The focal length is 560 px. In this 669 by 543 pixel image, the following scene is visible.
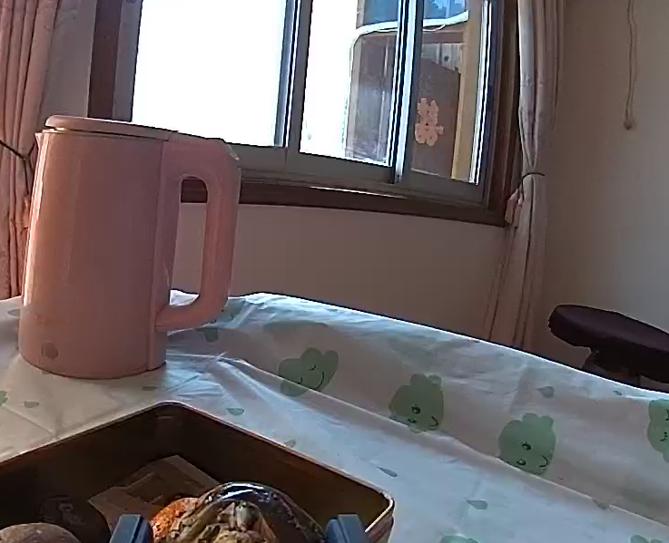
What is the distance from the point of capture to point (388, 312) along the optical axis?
192.0 cm

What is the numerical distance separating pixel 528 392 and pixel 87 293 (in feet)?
1.179

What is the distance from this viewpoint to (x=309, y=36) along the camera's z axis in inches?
61.15

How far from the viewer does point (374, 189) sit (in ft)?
6.031

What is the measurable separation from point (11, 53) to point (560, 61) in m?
2.183

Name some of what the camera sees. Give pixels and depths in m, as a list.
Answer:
- tablecloth (545, 485): 0.354 m

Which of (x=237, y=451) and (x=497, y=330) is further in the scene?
(x=497, y=330)

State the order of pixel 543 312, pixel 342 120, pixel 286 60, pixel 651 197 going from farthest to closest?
pixel 543 312 > pixel 651 197 > pixel 342 120 > pixel 286 60

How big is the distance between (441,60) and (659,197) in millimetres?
1103

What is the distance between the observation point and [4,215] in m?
0.890

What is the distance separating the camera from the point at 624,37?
2.209 m

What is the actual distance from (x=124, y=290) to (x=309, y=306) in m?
0.171

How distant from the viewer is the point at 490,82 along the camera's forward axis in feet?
7.393

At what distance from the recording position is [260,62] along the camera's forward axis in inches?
59.13

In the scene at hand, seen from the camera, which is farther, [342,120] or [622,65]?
[622,65]

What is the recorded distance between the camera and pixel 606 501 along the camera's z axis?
0.342 meters

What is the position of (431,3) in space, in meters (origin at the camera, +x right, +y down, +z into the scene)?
(0.415, -1.068, 2.005)

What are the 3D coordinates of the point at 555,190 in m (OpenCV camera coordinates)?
(1.047, -0.413, 2.480)
